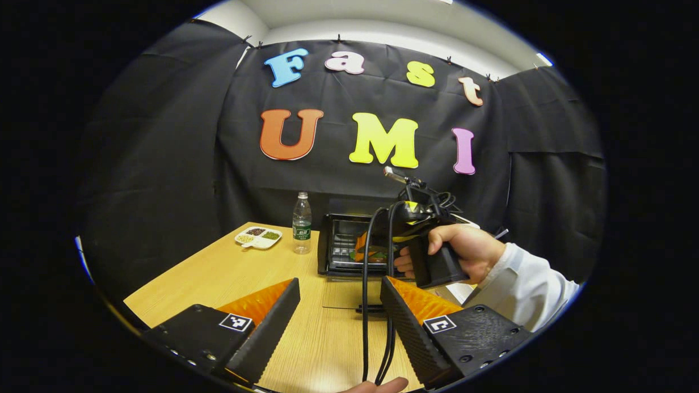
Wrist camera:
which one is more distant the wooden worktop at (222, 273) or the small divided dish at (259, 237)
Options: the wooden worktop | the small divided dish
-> the small divided dish
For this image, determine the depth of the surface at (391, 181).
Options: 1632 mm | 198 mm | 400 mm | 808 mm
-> 808 mm
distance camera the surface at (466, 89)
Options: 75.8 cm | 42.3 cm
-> 75.8 cm
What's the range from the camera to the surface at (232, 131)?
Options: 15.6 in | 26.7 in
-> 26.7 in
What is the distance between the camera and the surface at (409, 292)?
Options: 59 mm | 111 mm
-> 111 mm
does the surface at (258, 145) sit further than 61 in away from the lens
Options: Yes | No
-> No
